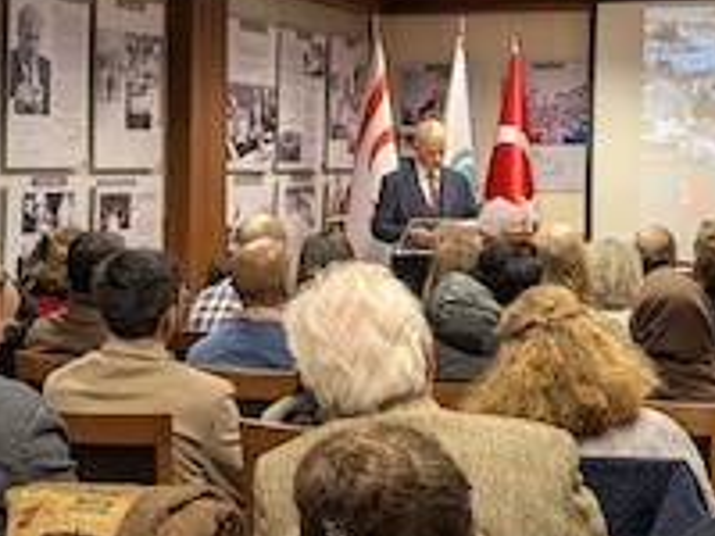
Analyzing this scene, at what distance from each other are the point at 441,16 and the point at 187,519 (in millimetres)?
10209

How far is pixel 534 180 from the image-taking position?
12.6 m

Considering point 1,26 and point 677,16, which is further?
point 677,16

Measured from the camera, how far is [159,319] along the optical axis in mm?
3930

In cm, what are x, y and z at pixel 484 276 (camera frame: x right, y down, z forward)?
(38, 3, 544)

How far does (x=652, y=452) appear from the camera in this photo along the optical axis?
347 cm

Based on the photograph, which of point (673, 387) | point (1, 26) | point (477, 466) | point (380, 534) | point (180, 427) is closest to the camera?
point (380, 534)

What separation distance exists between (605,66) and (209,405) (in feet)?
28.9

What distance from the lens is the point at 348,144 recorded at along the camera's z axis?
1250cm

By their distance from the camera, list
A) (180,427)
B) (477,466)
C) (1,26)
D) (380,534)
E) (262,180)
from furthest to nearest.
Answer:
(262,180) > (1,26) > (180,427) > (477,466) > (380,534)

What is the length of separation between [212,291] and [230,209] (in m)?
4.45

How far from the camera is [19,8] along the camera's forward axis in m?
8.49

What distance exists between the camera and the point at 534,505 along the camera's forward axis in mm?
2930

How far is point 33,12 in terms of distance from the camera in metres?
8.61

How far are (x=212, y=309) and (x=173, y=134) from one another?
3.99 metres

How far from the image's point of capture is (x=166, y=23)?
9.86 m

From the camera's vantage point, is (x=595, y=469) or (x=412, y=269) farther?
(x=412, y=269)

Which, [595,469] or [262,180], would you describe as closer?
[595,469]

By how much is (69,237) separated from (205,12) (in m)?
4.39

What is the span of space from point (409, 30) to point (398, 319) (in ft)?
32.0

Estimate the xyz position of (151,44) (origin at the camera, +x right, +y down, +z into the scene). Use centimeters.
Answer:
(-112, -121, 971)

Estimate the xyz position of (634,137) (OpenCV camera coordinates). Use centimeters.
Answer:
(187, -88, 1222)

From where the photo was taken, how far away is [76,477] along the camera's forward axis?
3.50 m
